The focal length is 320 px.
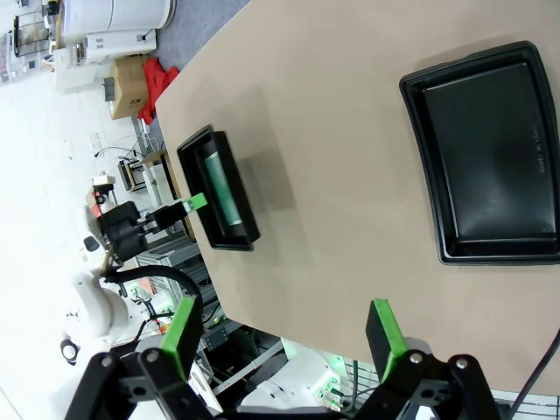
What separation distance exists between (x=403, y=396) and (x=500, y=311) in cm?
30.0

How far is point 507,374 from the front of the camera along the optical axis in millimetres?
284

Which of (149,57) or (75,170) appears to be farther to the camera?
(75,170)

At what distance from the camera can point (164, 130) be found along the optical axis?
713mm

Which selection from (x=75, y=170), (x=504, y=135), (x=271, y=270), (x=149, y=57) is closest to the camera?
(x=504, y=135)

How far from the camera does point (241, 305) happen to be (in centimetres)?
72.2

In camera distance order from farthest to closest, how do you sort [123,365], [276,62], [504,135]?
1. [276,62]
2. [504,135]
3. [123,365]

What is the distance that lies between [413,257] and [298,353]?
562 mm

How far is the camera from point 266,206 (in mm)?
523

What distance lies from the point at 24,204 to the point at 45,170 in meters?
0.397

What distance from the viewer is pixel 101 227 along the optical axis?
446 millimetres

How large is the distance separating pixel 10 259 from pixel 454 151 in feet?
11.045

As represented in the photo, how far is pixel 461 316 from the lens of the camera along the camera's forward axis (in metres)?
0.320

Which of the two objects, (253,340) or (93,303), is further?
(253,340)

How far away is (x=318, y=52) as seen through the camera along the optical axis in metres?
0.345

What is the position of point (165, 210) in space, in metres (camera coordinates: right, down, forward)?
(-0.175, -0.012, 0.458)

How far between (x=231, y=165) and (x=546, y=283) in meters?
0.431

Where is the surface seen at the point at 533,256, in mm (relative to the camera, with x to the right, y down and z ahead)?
(226, 34, 212)

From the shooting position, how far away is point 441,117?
0.881 ft

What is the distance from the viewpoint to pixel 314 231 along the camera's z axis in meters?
0.457

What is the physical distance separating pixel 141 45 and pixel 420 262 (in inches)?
106.05

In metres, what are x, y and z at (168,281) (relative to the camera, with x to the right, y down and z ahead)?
(-0.609, 0.343, 1.616)
